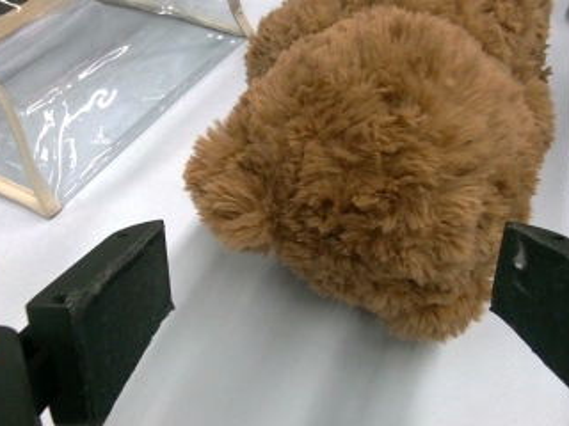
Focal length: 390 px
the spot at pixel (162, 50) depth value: 14.1 inches
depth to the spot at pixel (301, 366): 7.5 inches
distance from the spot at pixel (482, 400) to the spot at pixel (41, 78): 15.8 inches
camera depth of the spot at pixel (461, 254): 5.2 inches
